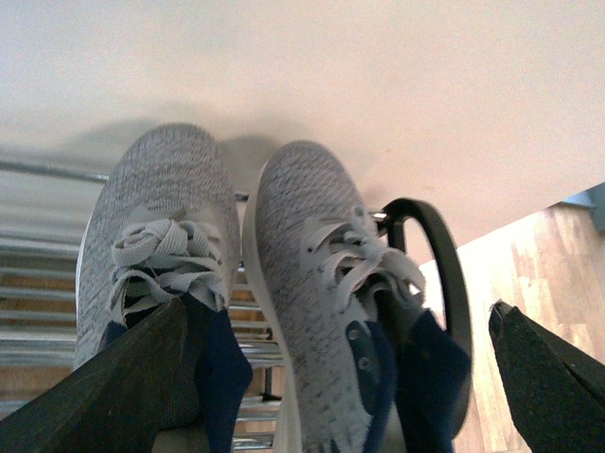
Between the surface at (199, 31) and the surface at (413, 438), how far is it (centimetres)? About 24.1 centimeters.
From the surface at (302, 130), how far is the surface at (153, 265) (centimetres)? About 17.3 centimeters.
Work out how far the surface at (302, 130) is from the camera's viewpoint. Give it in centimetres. About 29.1 centimeters.
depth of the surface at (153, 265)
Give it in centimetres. About 15.9 centimeters.
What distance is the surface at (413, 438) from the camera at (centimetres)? About 18.4 centimeters.
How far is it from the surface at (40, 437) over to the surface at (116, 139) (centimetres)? About 26.1 centimeters.
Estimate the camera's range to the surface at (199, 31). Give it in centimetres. About 20.7 centimeters.
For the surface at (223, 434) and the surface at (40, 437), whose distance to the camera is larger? The surface at (223, 434).
